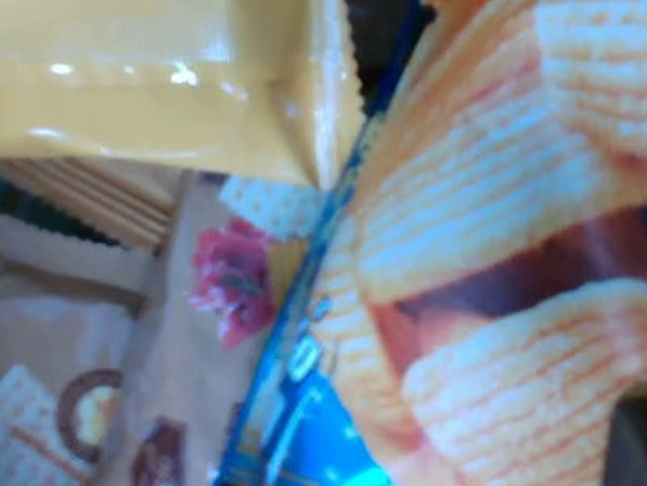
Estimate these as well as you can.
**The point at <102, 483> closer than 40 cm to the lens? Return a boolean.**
true

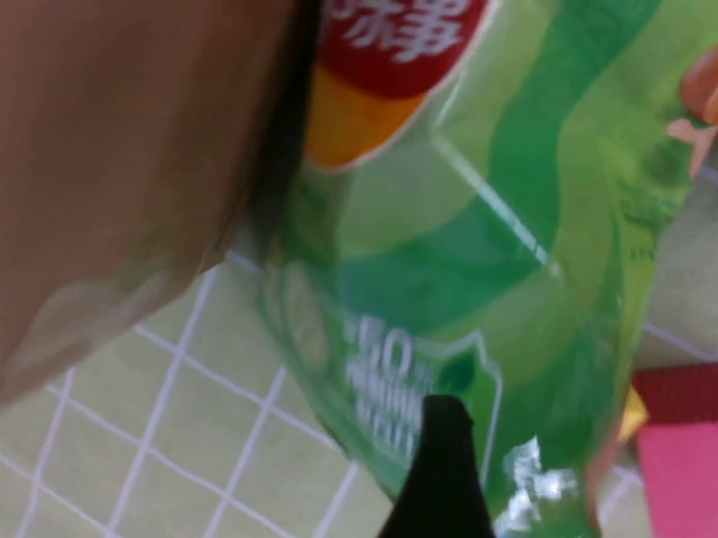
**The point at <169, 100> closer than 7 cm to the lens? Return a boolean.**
false

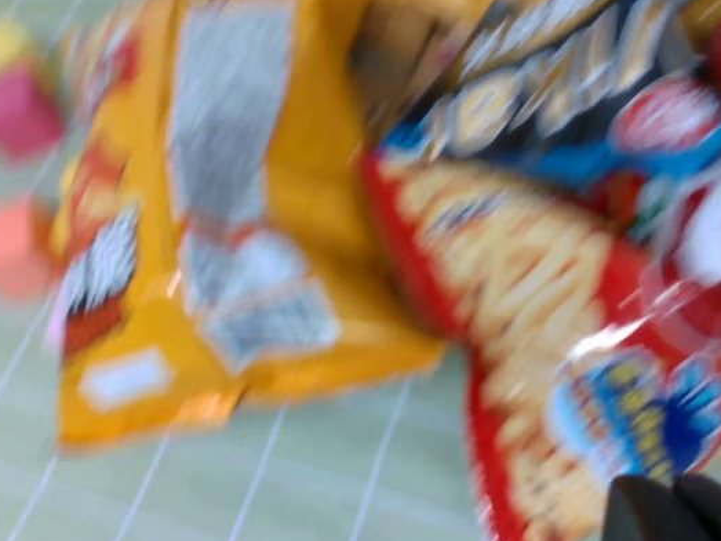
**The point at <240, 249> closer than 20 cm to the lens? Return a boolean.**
false

